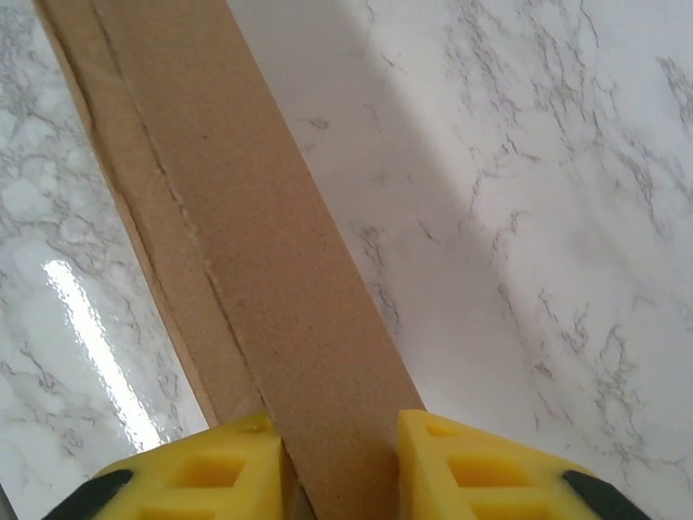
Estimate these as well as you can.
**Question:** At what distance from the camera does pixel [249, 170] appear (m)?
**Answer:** Its depth is about 0.105 meters.

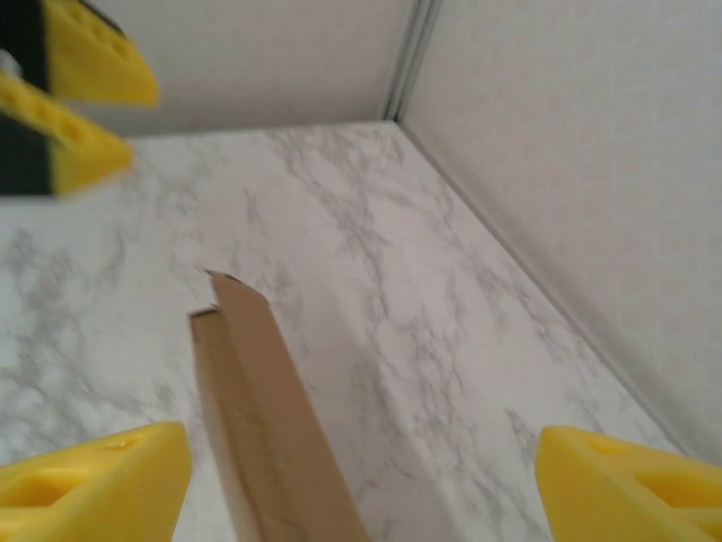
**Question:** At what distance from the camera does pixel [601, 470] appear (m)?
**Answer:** Its depth is about 0.070 meters.

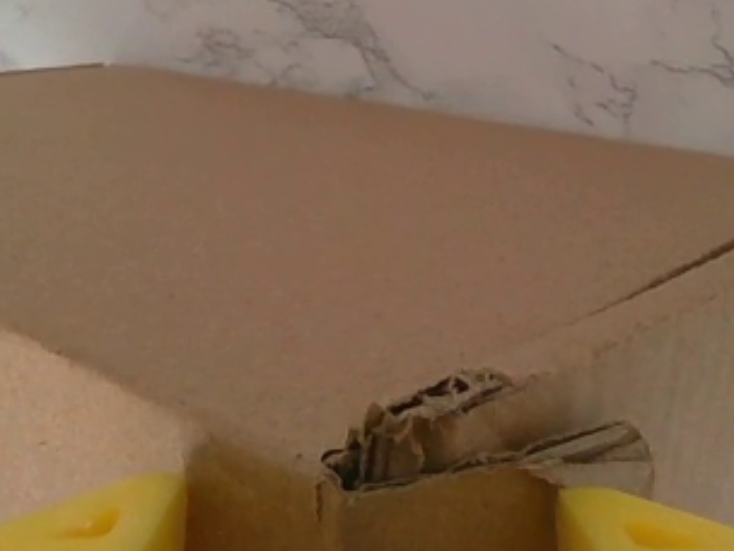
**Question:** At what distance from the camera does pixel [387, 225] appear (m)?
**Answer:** Its depth is about 0.154 meters.

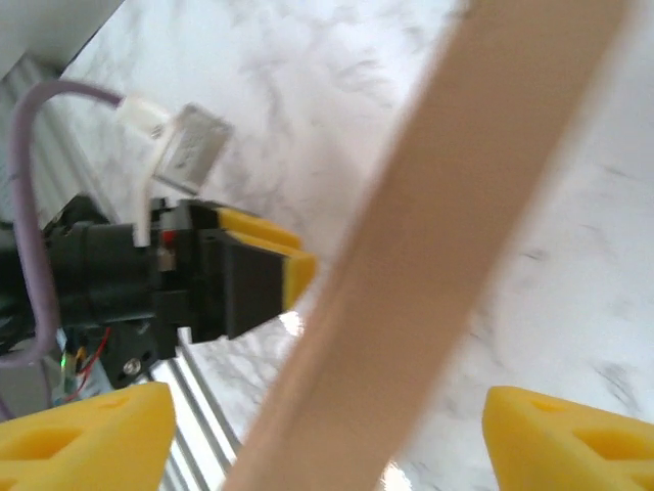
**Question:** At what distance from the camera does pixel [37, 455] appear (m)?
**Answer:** Its depth is about 0.071 meters.

